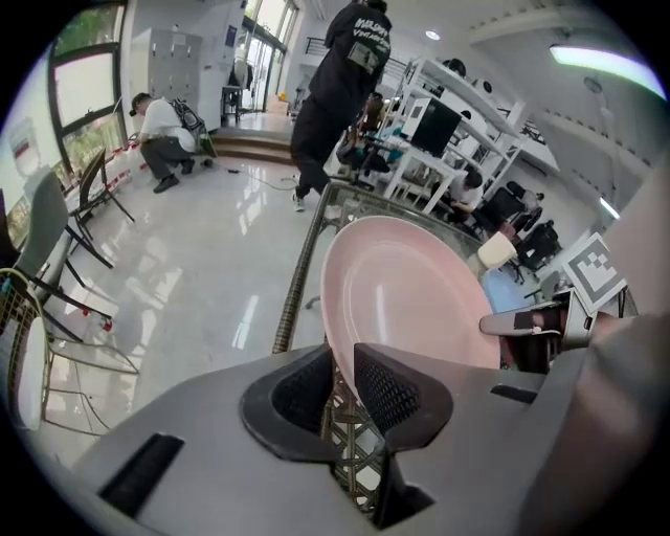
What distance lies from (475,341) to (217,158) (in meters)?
2.809

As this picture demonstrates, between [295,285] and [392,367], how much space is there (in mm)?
128

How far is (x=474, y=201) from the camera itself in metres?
1.562

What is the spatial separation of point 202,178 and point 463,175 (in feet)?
9.603

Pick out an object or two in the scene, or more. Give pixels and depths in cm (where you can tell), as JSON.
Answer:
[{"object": "pink plate", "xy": [420, 293], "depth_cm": 16.1}, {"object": "person", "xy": [345, 94]}]

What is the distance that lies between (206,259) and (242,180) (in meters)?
1.041

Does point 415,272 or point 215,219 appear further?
point 215,219

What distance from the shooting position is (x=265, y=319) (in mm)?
773

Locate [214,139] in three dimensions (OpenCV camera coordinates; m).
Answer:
(-1.912, -1.950, 1.643)

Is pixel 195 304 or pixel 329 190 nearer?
pixel 329 190

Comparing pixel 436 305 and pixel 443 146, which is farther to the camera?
pixel 443 146

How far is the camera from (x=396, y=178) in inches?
51.60

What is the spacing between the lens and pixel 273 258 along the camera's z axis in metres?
1.000

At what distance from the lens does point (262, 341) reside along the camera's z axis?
0.706m

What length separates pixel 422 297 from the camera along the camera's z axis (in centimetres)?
15.9

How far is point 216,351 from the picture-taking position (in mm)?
610

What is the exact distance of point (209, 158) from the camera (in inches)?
54.30

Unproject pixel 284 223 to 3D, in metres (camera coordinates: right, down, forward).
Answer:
(-0.439, -0.349, 1.202)
